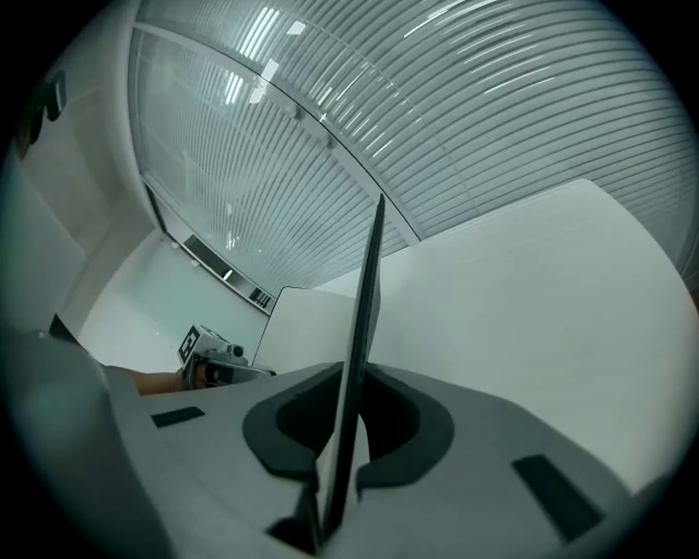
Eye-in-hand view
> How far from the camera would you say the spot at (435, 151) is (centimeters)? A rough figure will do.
27 cm
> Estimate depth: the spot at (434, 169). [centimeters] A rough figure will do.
30 cm
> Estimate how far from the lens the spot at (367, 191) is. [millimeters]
368 mm
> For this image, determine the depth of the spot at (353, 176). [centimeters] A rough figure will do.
35 cm
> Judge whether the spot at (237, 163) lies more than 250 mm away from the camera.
Yes
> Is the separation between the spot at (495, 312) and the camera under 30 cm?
Yes
